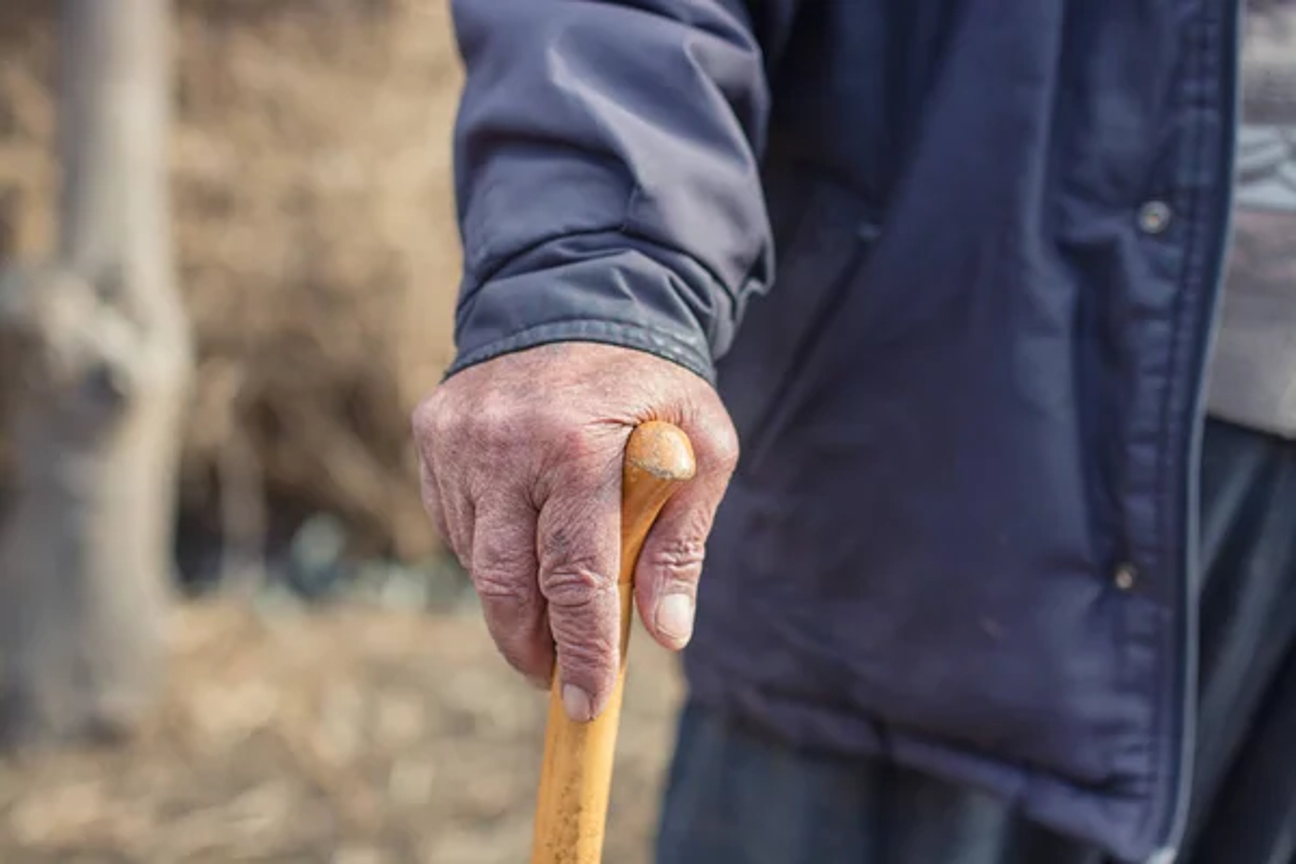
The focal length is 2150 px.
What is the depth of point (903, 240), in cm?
114.9
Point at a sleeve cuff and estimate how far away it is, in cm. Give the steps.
Location: (595, 335)
Opposite edges: (461, 355), (709, 357)
Size in pixels = √((709 - 461)² + (357 - 355)²) = 248 px
Actual size ≈ 11.5 cm
Distance = focal length · actual size / size in pixels = 2150 · 11.5 / 248 = 99.7 cm
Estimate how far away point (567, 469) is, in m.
0.96
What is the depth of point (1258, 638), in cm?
120.6
